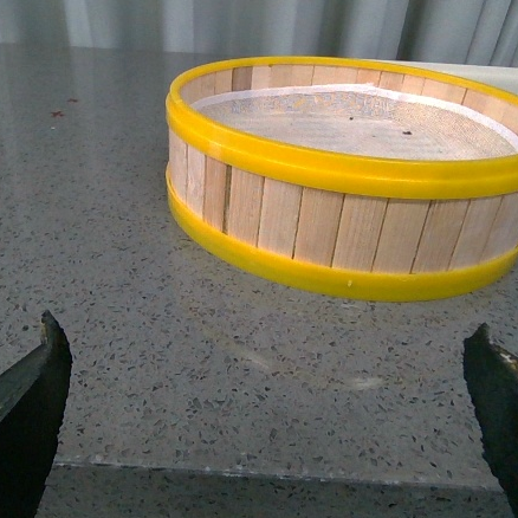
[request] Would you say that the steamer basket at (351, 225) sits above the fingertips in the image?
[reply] Yes.
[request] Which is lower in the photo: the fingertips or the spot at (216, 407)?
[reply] In the photo, the spot at (216, 407) appears lower than the fingertips.
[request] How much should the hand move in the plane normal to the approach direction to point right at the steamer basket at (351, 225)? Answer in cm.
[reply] It's 4.8 centimeters right and 2.2 centimeters down in the gripper's frame.
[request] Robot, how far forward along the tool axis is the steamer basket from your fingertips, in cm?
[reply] It's 10.5 centimeters.
